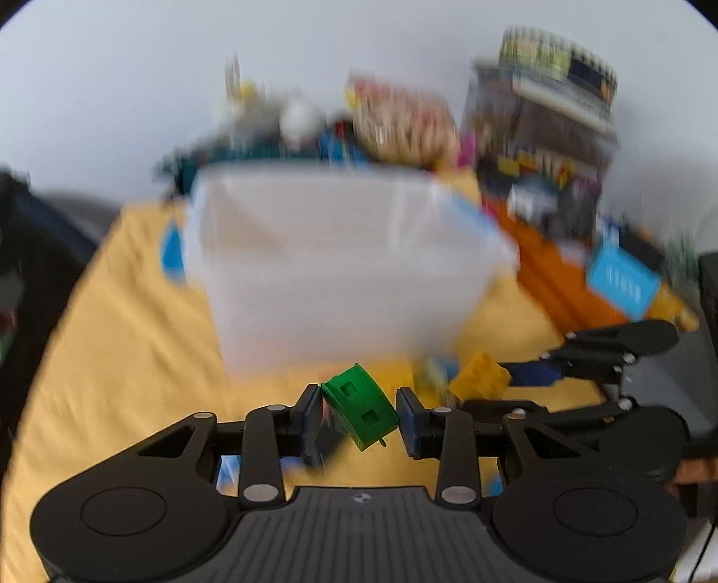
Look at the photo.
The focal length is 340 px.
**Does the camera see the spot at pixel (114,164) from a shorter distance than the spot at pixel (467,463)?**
nope

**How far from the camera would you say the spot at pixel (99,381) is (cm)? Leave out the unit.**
22.1

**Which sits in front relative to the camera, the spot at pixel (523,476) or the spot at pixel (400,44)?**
spot at pixel (523,476)

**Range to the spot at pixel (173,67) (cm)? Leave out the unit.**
47.0

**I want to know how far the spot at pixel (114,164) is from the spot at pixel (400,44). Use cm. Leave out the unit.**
70.6

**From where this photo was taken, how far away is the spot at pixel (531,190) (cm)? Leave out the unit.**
52.3

